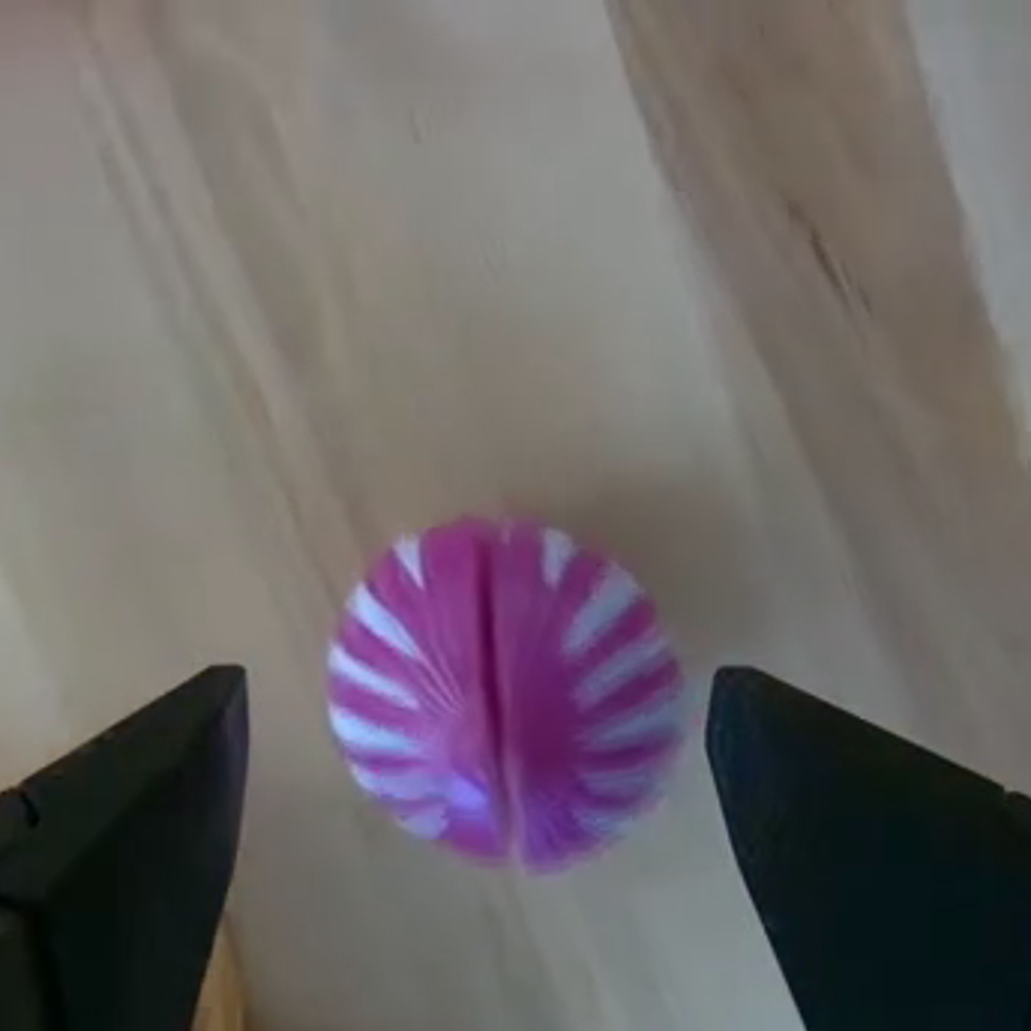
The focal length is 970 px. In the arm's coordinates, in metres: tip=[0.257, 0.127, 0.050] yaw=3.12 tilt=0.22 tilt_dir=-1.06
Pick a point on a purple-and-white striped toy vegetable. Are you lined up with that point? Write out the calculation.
Purple-and-white striped toy vegetable: at (502, 690)
Spot straight below the gripper: (505, 681)
Gap right in the image ≈ -0.001 m
Gap up in the image ≈ -0.001 m
Image right, in the arm's axes = (cos(yaw), sin(yaw)) = (cos(3.12), sin(3.12)) = (-1.000, 0.022)
Image up, in the arm's axes = (-sin(yaw), cos(yaw)) = (-0.022, -1.000)
Move = gap right × image right + gap up × image up = -0.001 × (-1.000, 0.022) + (-0.001) × (-0.022, -1.000) = (0.001, 0.001) m
Goal = tip + move = (0.257, 0.127) + (0.001, 0.001) = (0.258, 0.128) m
Distance to move = √(0.001² + 0.001²) = 0.001 m
Lined up (within 0.02 m)? 0.001 < 0.02, so yes
